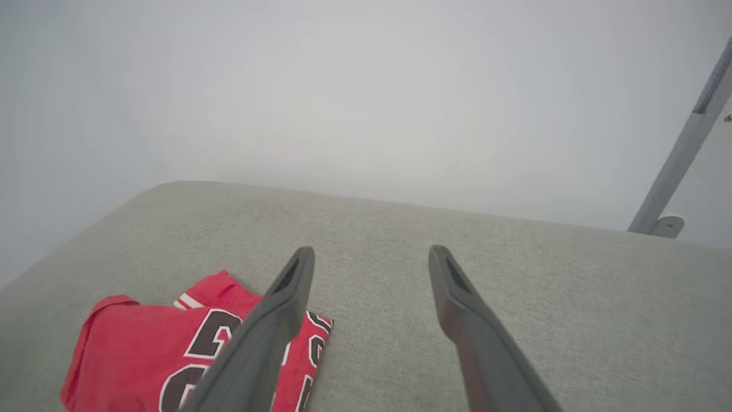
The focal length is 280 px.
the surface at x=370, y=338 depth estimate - 26.1 cm
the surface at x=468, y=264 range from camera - 31.7 cm
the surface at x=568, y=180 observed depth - 47.0 cm
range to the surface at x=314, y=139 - 60.2 cm
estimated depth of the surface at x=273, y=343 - 7.4 cm
